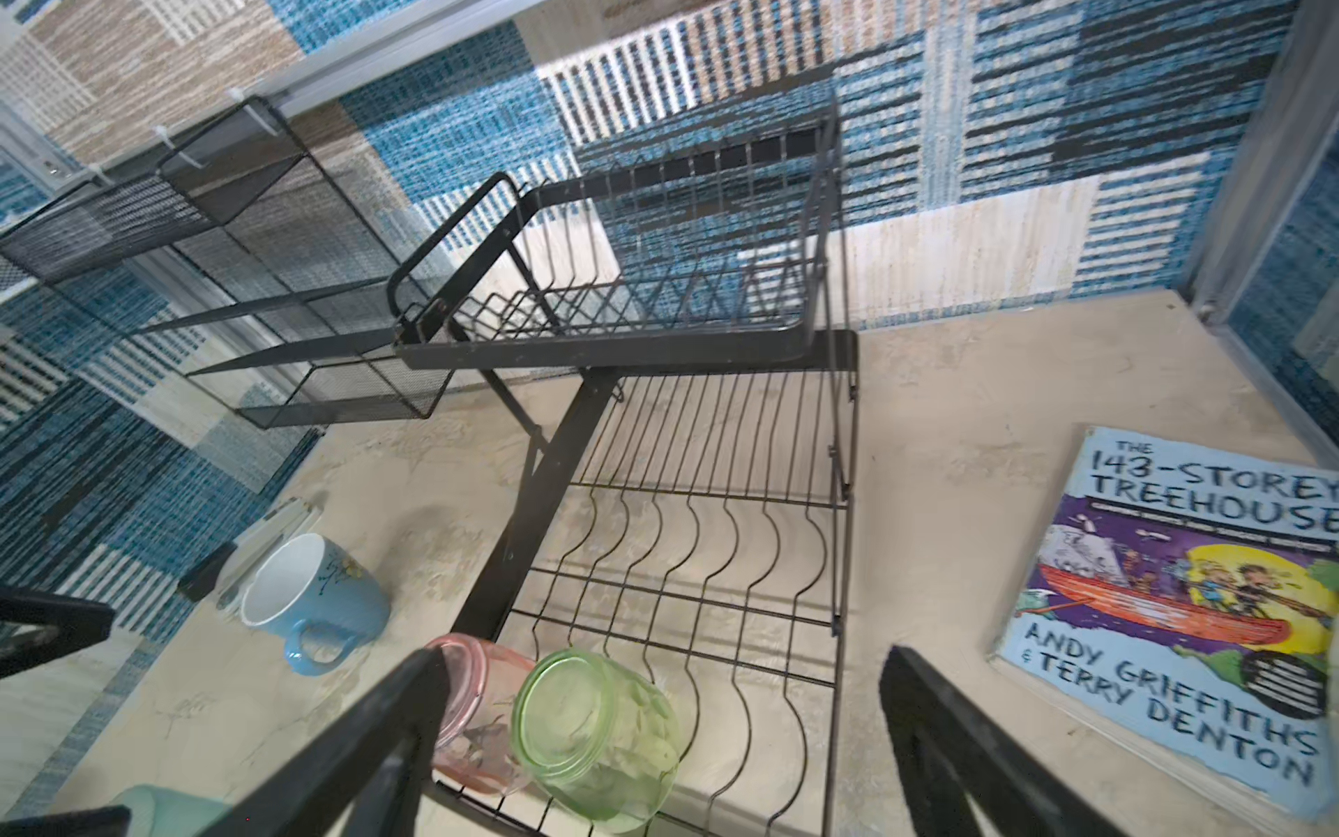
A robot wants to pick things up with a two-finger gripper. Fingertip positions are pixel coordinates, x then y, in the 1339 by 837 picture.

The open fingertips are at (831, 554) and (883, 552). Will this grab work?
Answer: No

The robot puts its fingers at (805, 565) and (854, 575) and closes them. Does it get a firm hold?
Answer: No

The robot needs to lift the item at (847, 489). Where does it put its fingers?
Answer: [[818, 490], [865, 496]]

